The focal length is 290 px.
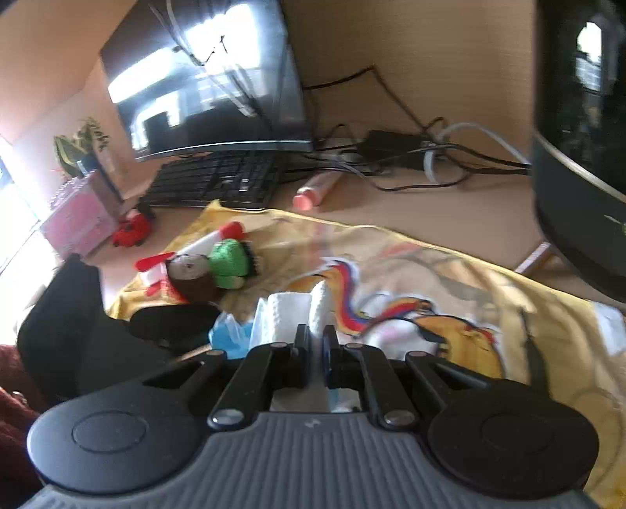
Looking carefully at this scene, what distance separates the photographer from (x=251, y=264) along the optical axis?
1.149 ft

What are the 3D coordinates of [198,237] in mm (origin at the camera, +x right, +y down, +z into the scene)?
(-193, -41, 470)

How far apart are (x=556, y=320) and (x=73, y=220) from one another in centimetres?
87.8

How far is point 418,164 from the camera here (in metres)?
0.412

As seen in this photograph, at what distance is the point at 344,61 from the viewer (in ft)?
1.301

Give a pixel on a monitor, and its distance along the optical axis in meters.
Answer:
(211,78), 0.394 meters

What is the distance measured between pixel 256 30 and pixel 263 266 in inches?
12.49

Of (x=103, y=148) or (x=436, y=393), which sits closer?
(x=436, y=393)

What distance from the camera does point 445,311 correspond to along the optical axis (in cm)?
25.1

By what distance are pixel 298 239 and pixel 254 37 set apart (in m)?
0.285

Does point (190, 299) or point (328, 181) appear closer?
point (190, 299)

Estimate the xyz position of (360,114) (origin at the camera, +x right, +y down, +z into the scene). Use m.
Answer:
(0.083, -0.255, 0.461)

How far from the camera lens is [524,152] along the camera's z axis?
0.322 meters

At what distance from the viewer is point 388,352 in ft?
0.795

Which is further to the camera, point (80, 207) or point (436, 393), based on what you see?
point (80, 207)

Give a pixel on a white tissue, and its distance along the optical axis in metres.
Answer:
(289, 313), 0.153 metres

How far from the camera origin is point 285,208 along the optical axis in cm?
45.3

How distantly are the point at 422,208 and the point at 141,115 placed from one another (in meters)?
0.710

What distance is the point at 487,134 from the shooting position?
32.3cm
